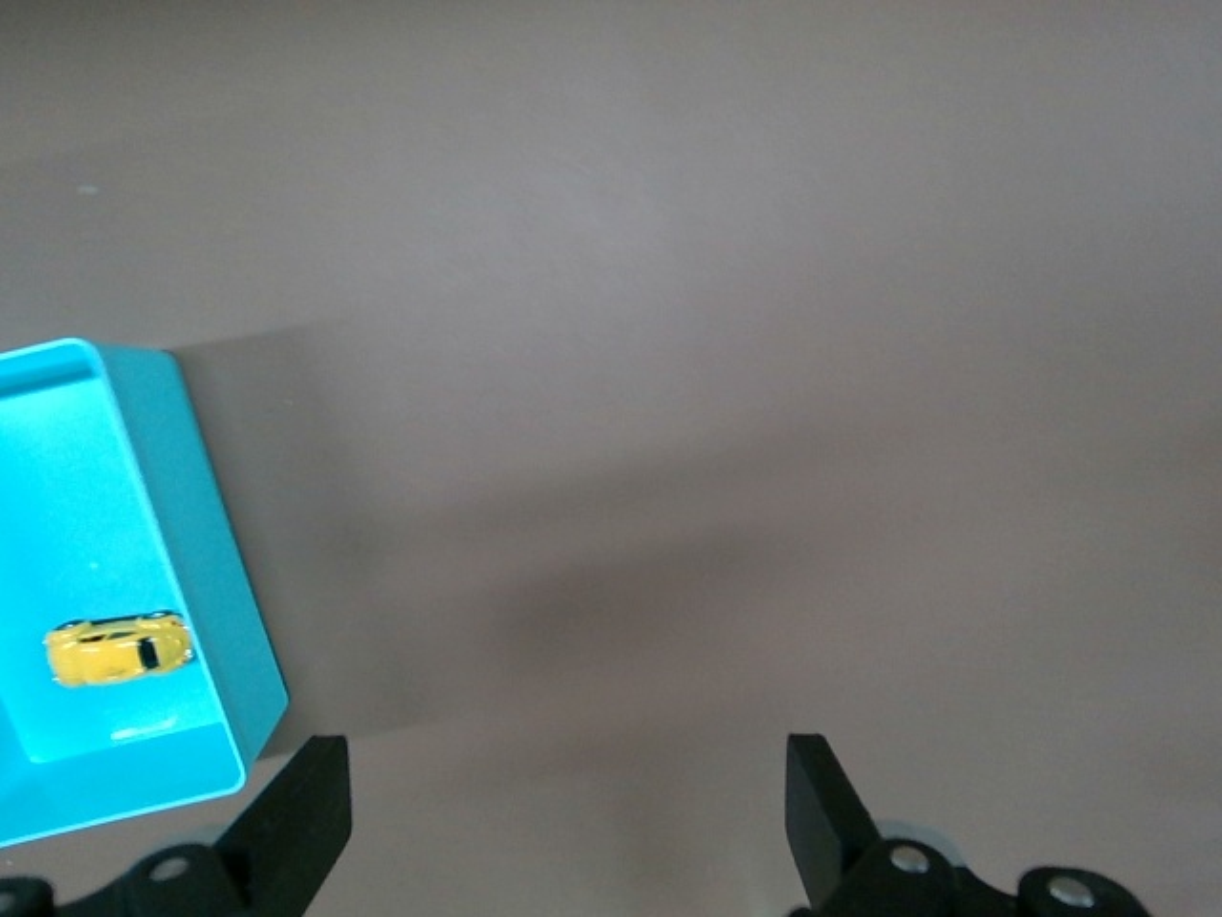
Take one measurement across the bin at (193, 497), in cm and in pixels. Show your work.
Real span ≈ 32.7 cm
Edges: (144, 350), (144, 812)
Span in pixels = 812 - 350 = 462 px
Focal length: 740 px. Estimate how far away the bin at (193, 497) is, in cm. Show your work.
Depth = focal length × real span / span in pixels = 740 × 32.7 / 462 = 52.4 cm
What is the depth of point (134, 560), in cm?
58.0
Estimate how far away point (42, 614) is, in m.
0.59
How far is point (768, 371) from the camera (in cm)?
56.9
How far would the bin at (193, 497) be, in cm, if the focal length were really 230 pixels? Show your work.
Depth = focal length × real span / span in pixels = 230 × 32.7 / 462 = 16.3 cm
